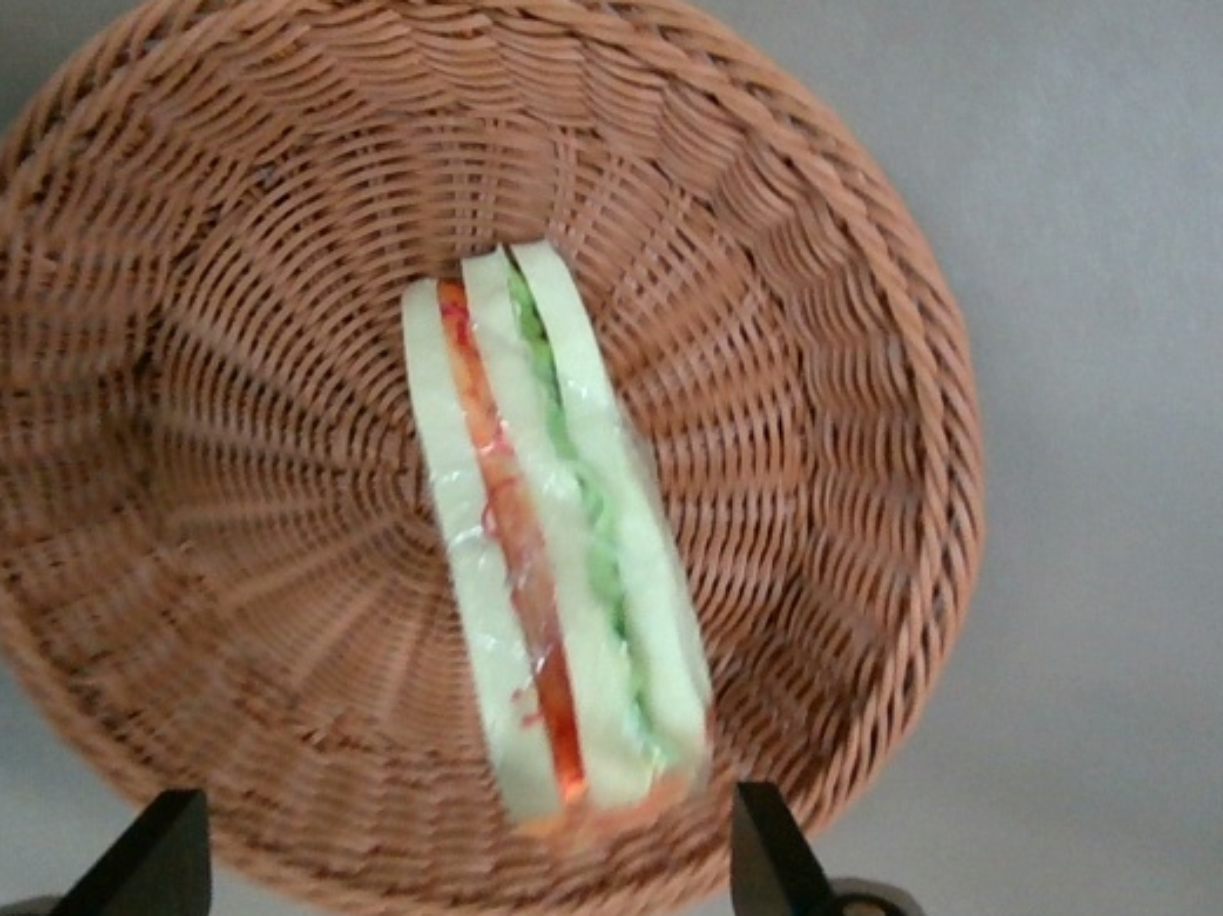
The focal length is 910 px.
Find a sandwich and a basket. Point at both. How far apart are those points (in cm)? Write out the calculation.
Sandwich: pixel (550, 578), depth ≈ 20.1 cm
Basket: pixel (198, 391), depth ≈ 28.8 cm
Gap across the image ≈ 12.5 cm
Depth gap = 28.8 − 20.1 = 8.7 cm
Total distance = √(gap across the image² + depth gap²) = √(12.5² + 8.7²) = 15.2 cm
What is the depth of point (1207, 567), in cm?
29.5
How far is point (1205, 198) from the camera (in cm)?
26.0
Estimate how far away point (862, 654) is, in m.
0.262
